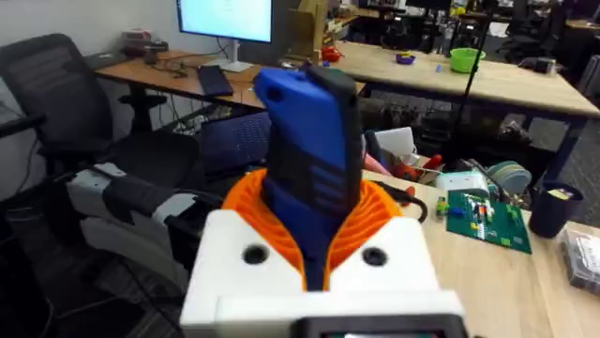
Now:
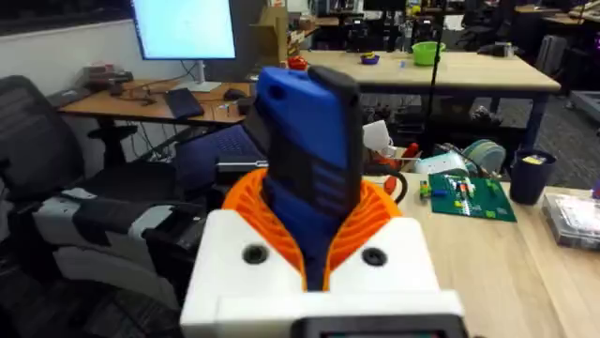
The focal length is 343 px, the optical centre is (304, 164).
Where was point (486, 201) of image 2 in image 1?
[503, 227]
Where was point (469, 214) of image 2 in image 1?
[483, 238]
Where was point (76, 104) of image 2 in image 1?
[111, 68]
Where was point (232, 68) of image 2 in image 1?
[266, 50]
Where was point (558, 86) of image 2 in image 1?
[596, 113]
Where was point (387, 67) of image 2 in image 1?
[421, 69]
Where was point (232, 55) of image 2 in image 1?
[268, 39]
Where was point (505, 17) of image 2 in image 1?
[554, 30]
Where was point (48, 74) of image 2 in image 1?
[88, 35]
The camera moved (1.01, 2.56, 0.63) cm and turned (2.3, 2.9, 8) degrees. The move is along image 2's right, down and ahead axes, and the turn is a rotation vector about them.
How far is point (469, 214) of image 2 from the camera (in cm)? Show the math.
Match in image 1: (483, 238)
Lens distortion: small
Corrected for the turn = (483, 238) rotated by (-2.3, -2.9, -8) degrees = (472, 226)
Disparity in y = 226 - 214 = 12 px
Pixels from centre = 226 - 164 = 62 px
Depth = (focal length · move down - pixels from centre · move ahead) / disparity = (343 · 2.56 - 62 · 0.63) / 12 = (878.08 - 39.06) / 12 = 839.02 / 12 = 69.9 cm
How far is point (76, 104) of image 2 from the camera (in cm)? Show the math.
Match in image 1: (111, 68)
Lens distortion: small
Corrected for the turn = (111, 68) rotated by (-2.3, -2.9, -8) degrees = (78, 109)
Disparity in y = 109 - 104 = 5 px, too small to triangulate
Depth ≈ 184.9 cm
